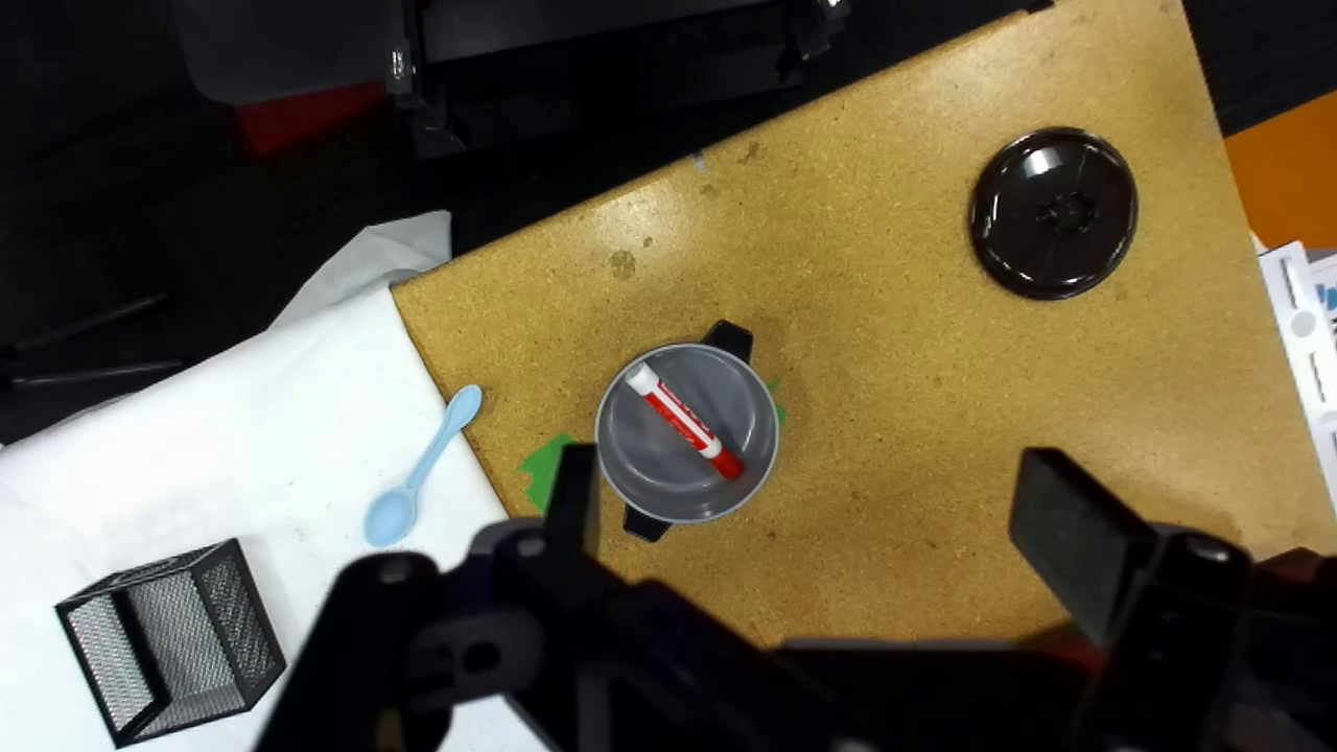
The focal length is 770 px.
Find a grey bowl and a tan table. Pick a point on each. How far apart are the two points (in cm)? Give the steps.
Grey bowl: at (637, 461), depth: about 57.3 cm
Tan table: at (888, 345), depth: about 57.0 cm
Gap in the image plane: about 20.6 cm
Depth gap = 57.3 - 57.0 = 0.3 cm
Straight-line distance = sqrt(gap in the image plane^2 + depth gap^2) = sqrt(20.6^2 + 0.3^2) = 20.6 cm
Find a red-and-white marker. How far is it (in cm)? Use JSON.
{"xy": [679, 414], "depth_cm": 52.2}
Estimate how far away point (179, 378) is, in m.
0.56
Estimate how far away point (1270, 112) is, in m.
1.35
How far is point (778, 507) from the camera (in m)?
0.59
